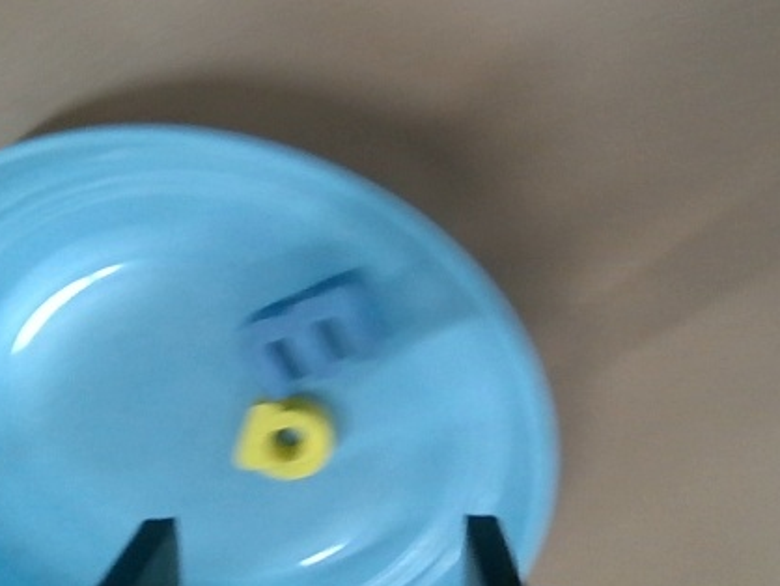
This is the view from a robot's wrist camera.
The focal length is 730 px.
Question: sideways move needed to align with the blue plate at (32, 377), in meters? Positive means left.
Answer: 0.085

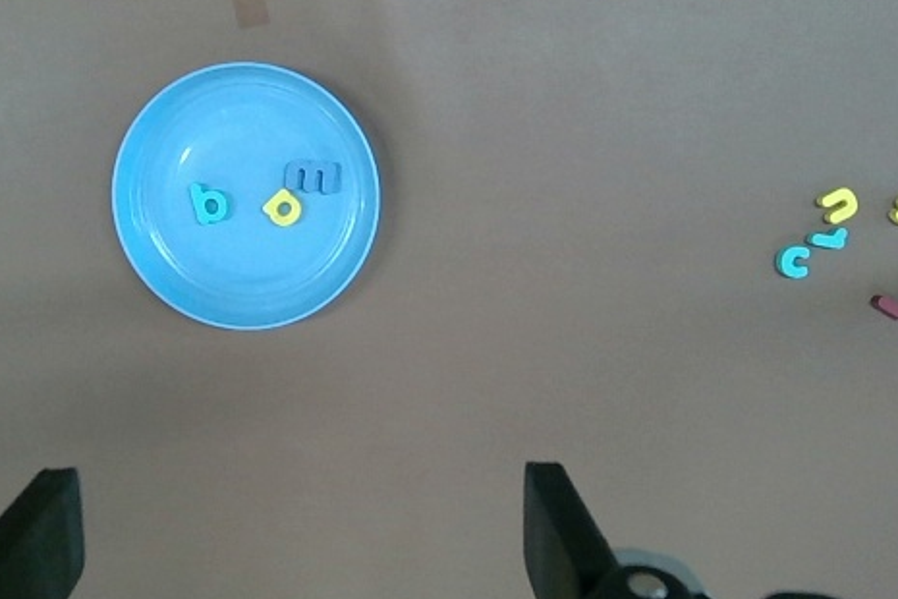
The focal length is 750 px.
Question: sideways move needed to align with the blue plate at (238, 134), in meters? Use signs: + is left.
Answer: 0.078

